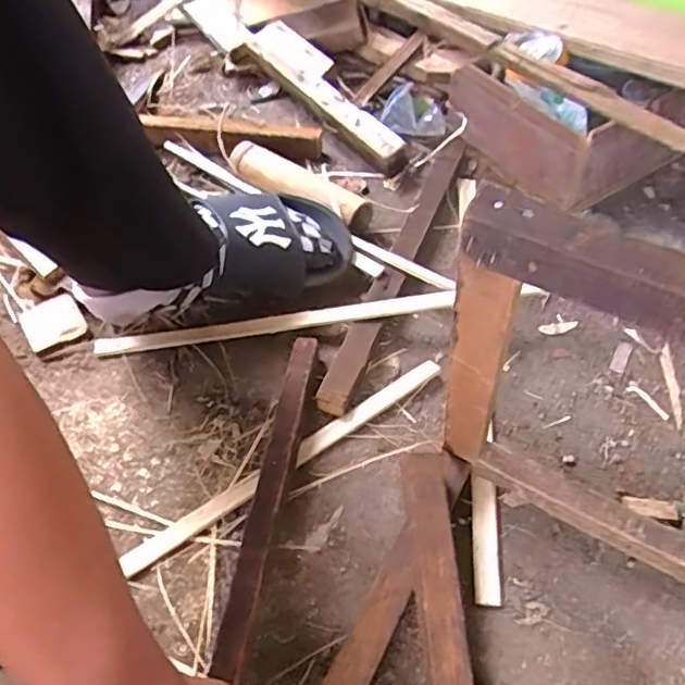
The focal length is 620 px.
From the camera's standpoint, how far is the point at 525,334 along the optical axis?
629 mm

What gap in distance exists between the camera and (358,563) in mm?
494

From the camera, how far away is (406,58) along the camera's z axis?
86.5 cm

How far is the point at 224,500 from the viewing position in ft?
1.73

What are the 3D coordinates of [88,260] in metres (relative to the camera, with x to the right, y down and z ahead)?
(-0.190, -0.061, 0.463)

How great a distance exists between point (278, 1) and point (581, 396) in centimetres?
74.8

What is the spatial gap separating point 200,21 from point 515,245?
0.83 m

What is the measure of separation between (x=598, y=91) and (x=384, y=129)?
9.87 inches

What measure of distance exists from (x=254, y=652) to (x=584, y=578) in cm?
25.9

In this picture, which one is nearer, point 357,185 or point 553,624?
point 553,624

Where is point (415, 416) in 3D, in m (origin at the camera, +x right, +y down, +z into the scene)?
(0.068, 0.069, 0.571)

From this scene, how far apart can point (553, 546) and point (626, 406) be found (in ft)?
0.52

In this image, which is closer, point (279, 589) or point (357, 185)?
point (279, 589)

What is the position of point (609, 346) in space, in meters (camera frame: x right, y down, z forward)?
(0.263, 0.004, 0.610)

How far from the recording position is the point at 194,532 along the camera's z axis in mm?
515

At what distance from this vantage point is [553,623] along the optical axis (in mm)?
460

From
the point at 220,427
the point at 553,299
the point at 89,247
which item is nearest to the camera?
the point at 89,247

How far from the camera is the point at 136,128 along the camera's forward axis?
0.40 metres

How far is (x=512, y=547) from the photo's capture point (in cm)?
49.6

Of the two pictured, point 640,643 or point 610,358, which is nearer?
point 640,643

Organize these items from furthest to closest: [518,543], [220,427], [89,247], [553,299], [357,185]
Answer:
[357,185]
[553,299]
[220,427]
[518,543]
[89,247]

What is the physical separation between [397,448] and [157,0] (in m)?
0.87

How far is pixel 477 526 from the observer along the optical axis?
0.50 meters
